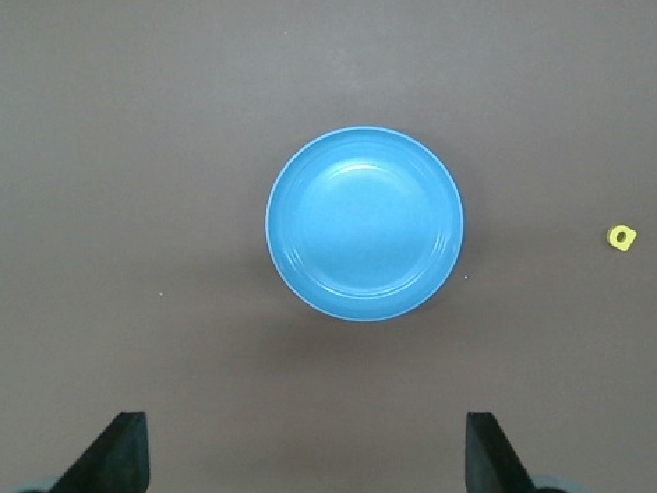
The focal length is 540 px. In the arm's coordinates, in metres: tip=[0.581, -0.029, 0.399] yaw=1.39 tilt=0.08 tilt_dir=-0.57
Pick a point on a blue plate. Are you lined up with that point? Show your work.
Blue plate: at (364, 225)
Spot straight below the gripper: (344, 215)
Gap right in the image: about 0.021 m
Gap up in the image: about -0.010 m
Image right, in the arm's axes = (cos(yaw), sin(yaw)) = (cos(1.39), sin(1.39)) = (0.180, 0.984)
Image up, in the arm's axes = (-sin(yaw), cos(yaw)) = (-0.984, 0.180)
Move = gap right * image right + gap up * image up = 0.021 * (0.180, 0.984) + (-0.010) * (-0.984, 0.180) = (0.014, 0.019) m
New position = tip + move = (0.581, -0.029) + (0.014, 0.019) = (0.595, -0.010) m
Distance to move = sqrt(0.014^2 + 0.019^2) = 0.024 m
Lined up (within 0.02 m)? 0.024 >= 0.02, so no
